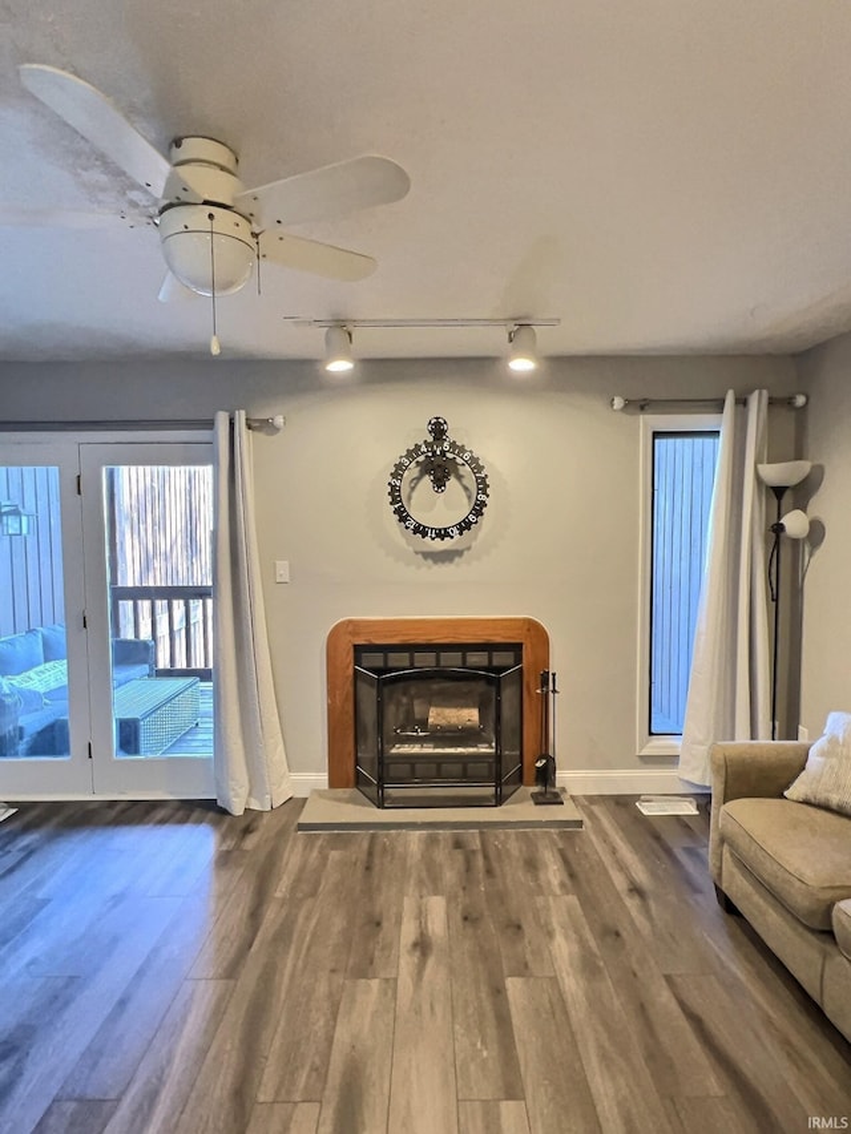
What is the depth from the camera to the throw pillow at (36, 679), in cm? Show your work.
Edges: (9, 684), (67, 664)
True span across the view ≈ 35.4 cm
Span in pixels = sqrt((67 - 9)^2 + (684 - 664)^2) = 61 px
Focal length ≈ 610 px
Depth = focal length * true span / span in pixels = 610 * 35.4 / 61 = 354.0 cm
